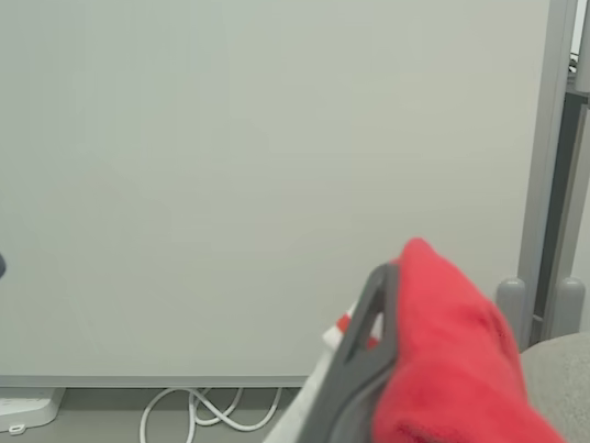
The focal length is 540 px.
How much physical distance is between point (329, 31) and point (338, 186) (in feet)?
0.580

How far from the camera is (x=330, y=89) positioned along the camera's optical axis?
626mm

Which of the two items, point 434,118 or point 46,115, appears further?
point 46,115

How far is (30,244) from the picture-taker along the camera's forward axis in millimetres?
770

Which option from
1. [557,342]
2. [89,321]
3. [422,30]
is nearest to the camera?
[557,342]

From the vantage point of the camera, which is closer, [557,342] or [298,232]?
[557,342]

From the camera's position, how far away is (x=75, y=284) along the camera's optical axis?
2.573ft

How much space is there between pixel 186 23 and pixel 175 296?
346mm

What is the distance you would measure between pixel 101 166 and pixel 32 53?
0.452 feet

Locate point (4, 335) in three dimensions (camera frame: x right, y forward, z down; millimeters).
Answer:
(-397, 837, 161)

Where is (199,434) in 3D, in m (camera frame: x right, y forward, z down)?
(-0.138, 0.819, 0.313)

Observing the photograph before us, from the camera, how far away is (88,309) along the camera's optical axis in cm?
79.8

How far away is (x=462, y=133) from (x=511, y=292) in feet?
0.756

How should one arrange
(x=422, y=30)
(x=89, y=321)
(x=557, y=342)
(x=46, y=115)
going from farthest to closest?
(x=89, y=321)
(x=46, y=115)
(x=422, y=30)
(x=557, y=342)

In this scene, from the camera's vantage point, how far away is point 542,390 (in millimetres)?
351

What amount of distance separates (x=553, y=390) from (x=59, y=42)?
0.617m

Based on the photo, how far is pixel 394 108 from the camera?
2.037 ft

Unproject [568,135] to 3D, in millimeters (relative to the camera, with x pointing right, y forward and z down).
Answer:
(324, 601, -106)

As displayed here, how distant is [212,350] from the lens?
0.797m

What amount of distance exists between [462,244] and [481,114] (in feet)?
0.552

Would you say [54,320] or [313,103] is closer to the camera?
[313,103]

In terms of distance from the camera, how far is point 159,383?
834mm

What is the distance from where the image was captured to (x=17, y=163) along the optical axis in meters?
0.727
